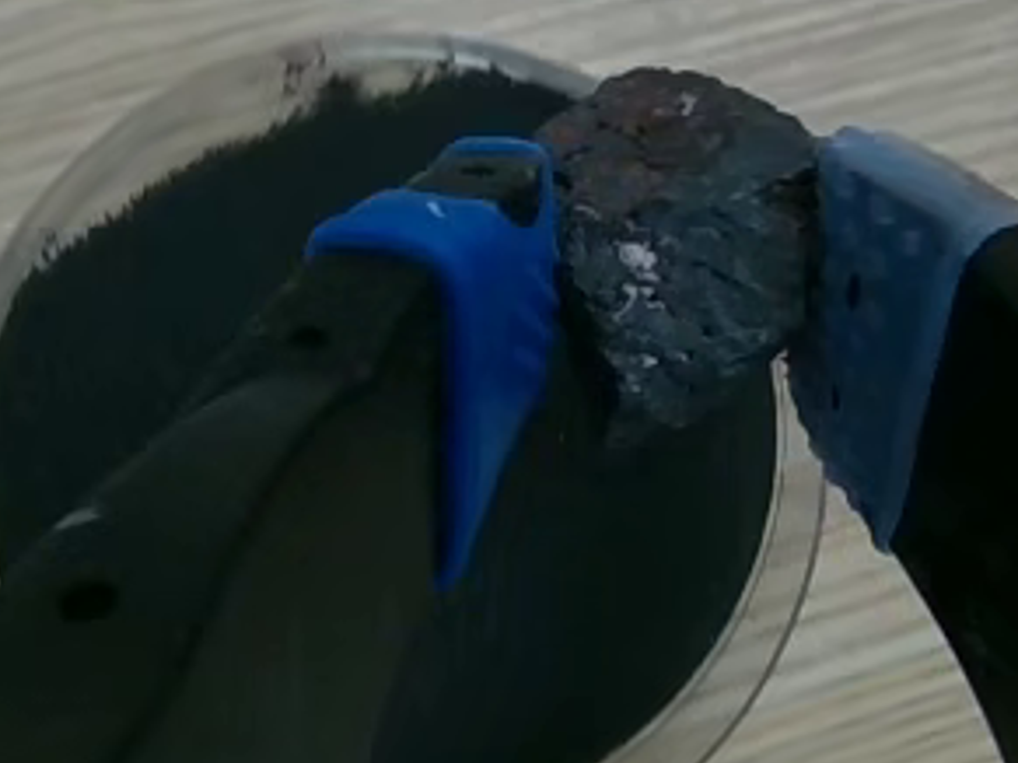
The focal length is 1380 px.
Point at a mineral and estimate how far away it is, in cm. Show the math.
Location: (680, 225)
Endpoints: (646, 69), (743, 376)
Size in pixels = √((743 - 646)² + (376 - 69)²) = 322 px
Physical size ≈ 3.4 cm
Distance from the camera = focal length · physical size / size in pixels = 1380 · 3.4 / 322 = 14.6 cm
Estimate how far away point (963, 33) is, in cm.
16.4
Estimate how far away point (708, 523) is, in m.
0.158
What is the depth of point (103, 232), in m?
0.149
